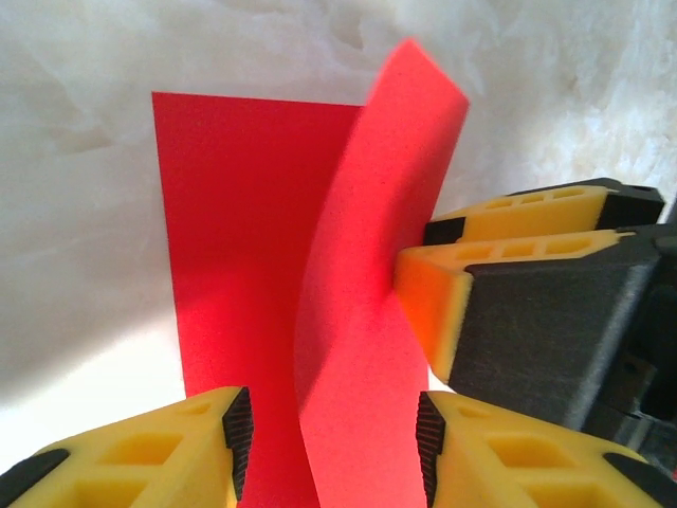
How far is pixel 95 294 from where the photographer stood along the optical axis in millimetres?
104

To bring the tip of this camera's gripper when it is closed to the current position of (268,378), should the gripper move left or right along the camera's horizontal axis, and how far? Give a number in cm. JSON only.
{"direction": "left", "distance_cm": 2.2}

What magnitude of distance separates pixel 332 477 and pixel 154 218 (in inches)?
4.88

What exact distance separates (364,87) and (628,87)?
0.745 ft

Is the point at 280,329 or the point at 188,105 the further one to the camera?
the point at 280,329

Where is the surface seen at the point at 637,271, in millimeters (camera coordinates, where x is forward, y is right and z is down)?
(84, 62, 3)

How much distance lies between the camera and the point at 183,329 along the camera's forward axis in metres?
0.119

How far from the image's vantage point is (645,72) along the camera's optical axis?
10.99 inches

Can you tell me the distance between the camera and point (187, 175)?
11.3cm

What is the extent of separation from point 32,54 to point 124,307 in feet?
0.201

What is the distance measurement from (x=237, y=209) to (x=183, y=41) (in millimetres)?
46

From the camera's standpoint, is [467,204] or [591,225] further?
[467,204]

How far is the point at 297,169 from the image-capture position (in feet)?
0.436

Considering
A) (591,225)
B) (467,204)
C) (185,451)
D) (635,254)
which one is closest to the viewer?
(185,451)

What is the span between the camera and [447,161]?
6.87 inches

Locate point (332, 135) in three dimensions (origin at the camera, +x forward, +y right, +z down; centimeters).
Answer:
(13.9, 0.0, -4.0)

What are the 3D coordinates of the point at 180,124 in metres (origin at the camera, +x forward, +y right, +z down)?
(0.110, -0.040, -0.035)

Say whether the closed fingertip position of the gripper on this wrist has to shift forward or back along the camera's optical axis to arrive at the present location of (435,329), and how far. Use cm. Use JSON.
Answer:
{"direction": "forward", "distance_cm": 2.3}

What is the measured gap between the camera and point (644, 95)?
285 millimetres

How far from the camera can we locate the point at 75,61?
94 mm

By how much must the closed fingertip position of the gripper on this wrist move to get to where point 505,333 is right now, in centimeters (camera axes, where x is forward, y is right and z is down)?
(0.9, 4.2, -1.5)

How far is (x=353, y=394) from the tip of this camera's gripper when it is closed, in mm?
74

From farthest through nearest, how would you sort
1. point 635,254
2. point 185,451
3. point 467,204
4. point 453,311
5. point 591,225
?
1. point 467,204
2. point 591,225
3. point 453,311
4. point 635,254
5. point 185,451

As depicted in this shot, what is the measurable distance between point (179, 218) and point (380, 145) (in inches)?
3.01

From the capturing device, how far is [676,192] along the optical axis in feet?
1.156

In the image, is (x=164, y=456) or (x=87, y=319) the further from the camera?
(x=87, y=319)

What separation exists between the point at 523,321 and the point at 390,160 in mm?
80
